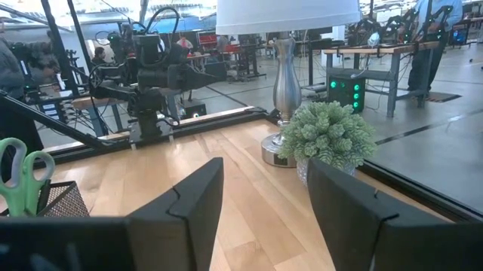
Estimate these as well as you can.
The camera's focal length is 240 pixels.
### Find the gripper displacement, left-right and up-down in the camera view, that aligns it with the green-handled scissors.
Left by 28.4cm and down by 11.7cm

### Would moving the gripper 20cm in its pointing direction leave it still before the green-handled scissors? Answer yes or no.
No

